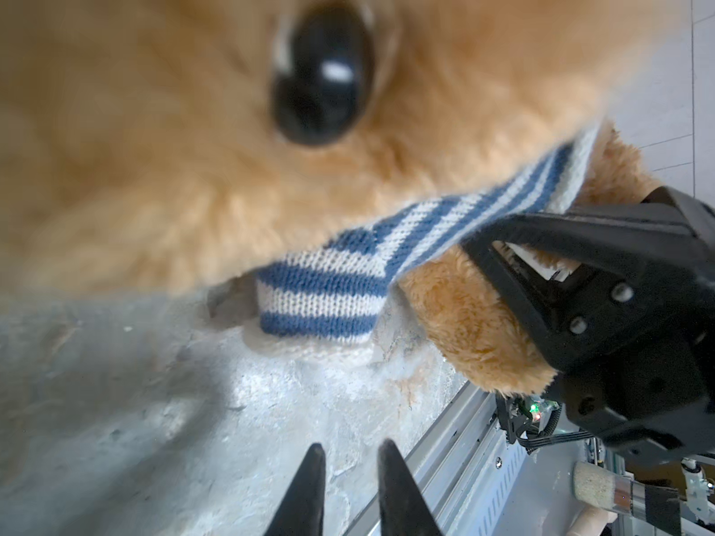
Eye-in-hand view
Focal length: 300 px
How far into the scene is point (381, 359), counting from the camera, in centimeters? 17.7 centimeters
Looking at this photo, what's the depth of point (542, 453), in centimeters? 39.8 centimeters
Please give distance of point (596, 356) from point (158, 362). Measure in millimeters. 172 millimeters
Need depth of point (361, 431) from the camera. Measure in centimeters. 16.1 centimeters
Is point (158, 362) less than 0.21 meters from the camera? yes
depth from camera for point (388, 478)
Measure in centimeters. 7.3 centimeters
